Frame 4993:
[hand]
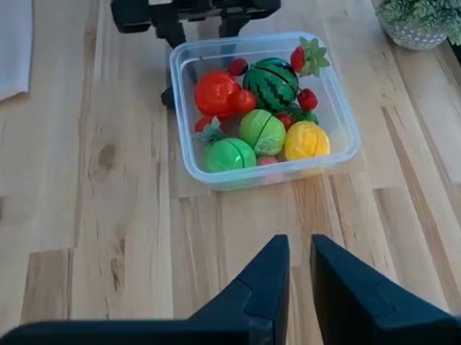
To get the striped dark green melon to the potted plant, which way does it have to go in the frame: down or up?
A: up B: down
A
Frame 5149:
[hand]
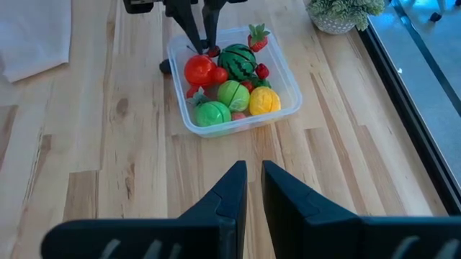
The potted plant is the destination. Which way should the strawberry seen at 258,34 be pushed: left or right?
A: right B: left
A
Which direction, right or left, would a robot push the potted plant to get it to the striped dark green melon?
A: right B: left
B
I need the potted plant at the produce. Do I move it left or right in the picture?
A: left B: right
A
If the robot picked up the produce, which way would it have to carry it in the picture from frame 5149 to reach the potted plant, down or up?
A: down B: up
B
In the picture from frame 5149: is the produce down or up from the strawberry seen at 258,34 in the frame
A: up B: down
B
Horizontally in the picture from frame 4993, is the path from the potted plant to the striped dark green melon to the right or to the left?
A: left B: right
A
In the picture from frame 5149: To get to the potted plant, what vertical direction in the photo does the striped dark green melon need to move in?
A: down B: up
B
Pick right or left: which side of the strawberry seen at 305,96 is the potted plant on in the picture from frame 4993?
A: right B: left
A
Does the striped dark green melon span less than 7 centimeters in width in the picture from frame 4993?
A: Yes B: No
A
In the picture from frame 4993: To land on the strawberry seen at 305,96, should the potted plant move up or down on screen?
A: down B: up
A
